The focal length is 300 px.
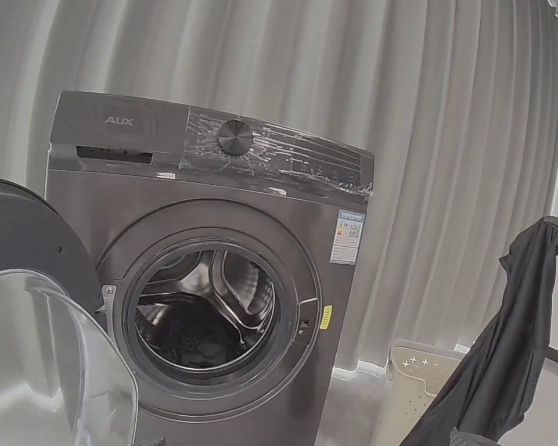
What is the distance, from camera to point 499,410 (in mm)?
309

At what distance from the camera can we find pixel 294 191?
555mm

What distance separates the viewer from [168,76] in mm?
852

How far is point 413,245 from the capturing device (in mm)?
1253

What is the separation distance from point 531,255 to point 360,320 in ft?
3.22

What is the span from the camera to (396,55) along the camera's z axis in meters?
1.14

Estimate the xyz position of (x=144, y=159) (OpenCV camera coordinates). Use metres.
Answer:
(-0.210, -0.104, 0.463)

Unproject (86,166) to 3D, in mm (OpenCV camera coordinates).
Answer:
(-296, -97, 434)

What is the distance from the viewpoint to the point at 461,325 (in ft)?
5.06

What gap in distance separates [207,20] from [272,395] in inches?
41.96

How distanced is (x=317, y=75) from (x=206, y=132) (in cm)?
64.0

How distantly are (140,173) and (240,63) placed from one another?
0.65m

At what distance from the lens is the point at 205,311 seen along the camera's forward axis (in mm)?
811

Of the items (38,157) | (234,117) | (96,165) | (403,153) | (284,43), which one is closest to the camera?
(96,165)

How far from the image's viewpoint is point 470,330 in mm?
1609

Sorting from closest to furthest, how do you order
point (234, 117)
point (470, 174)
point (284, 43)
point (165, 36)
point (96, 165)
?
point (96, 165)
point (234, 117)
point (165, 36)
point (284, 43)
point (470, 174)

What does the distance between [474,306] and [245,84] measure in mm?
1715

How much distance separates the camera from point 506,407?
301mm

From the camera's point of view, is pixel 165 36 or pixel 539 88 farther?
pixel 539 88

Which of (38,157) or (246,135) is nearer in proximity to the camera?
(246,135)

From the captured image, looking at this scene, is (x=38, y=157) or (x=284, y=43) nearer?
(x=38, y=157)

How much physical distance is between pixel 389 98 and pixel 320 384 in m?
1.08

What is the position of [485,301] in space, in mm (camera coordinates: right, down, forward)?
(1297, 441, 1600)
